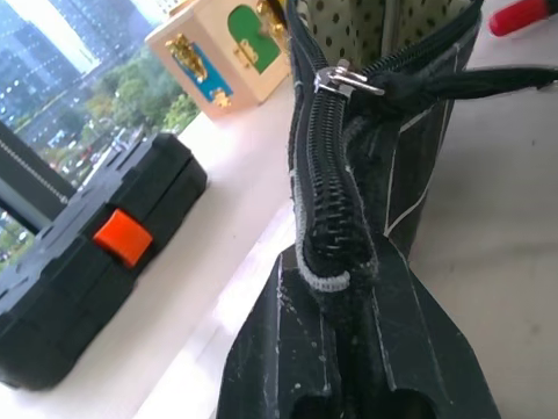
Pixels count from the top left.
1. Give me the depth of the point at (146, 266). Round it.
13 inches.
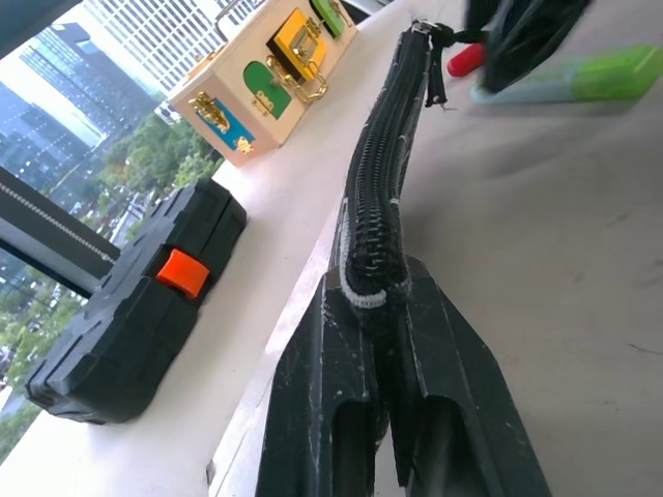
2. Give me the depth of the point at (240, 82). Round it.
17 inches.
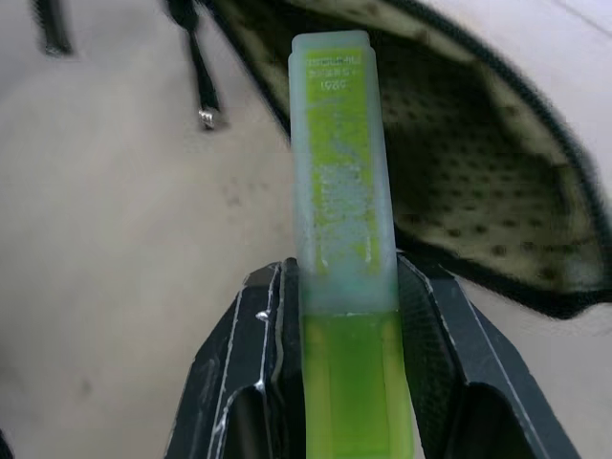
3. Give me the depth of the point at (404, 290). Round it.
3 inches.
